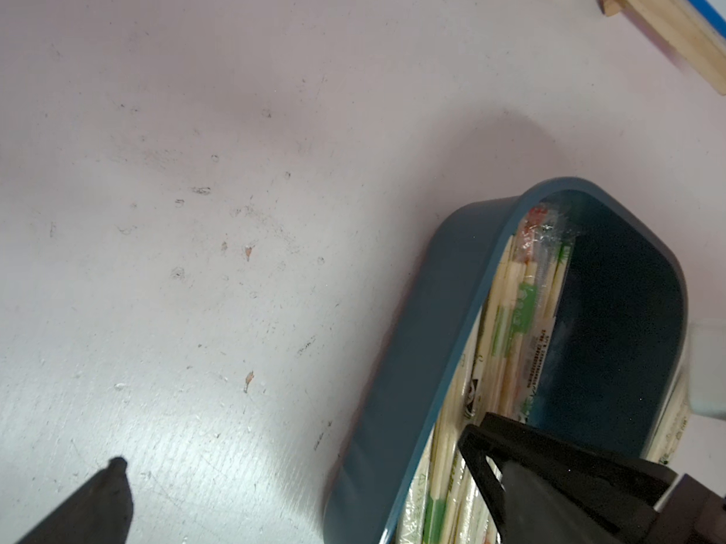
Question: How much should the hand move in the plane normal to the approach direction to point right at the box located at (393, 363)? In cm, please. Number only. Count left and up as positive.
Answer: [-4.6, -5.1]

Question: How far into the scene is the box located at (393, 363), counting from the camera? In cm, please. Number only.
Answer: 21.5

